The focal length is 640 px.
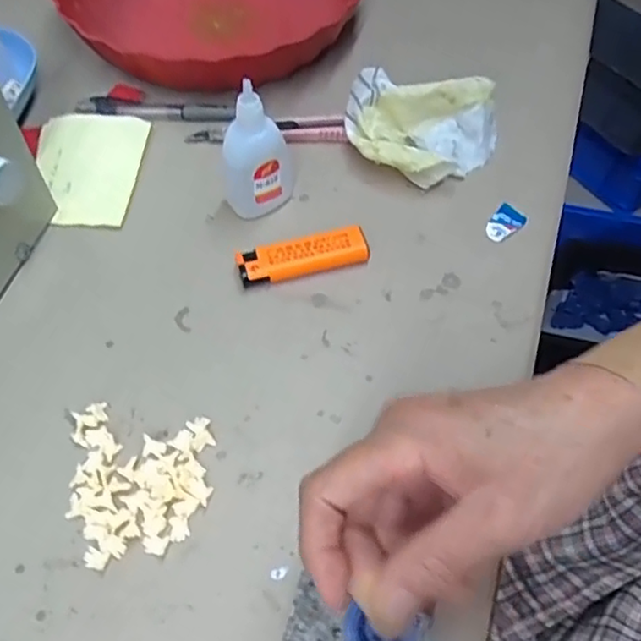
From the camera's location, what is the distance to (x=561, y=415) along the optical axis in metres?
0.233

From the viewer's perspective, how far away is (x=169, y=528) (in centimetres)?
31.1

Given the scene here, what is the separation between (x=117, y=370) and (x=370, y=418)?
0.144 m

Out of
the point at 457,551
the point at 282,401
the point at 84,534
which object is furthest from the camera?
the point at 282,401

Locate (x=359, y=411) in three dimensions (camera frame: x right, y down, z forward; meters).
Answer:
(0.021, 0.050, 0.349)

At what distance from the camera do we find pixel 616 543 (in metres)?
0.373

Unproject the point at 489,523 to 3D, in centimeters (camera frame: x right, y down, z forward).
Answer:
(6.0, 7.2, 22.6)

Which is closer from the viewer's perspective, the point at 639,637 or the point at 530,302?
the point at 639,637

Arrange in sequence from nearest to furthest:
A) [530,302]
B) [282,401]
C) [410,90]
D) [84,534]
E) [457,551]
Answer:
1. [457,551]
2. [84,534]
3. [282,401]
4. [530,302]
5. [410,90]

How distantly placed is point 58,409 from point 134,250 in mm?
110

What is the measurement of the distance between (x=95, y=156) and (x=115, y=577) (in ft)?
0.926

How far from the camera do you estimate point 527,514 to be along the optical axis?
0.226 meters

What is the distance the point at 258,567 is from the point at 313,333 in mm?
133

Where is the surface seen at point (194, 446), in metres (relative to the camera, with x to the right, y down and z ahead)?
(-0.066, 0.066, 0.333)

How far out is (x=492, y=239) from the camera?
1.358ft

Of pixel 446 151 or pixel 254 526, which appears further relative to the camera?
pixel 446 151

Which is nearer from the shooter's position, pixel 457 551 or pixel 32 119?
pixel 457 551

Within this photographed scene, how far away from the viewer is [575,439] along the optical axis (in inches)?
9.01

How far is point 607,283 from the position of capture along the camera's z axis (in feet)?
3.782

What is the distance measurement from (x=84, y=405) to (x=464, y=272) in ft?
0.780

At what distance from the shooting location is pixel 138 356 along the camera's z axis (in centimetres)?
36.5

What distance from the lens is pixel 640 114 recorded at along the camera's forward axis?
1.148 m

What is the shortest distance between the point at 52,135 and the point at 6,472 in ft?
0.802
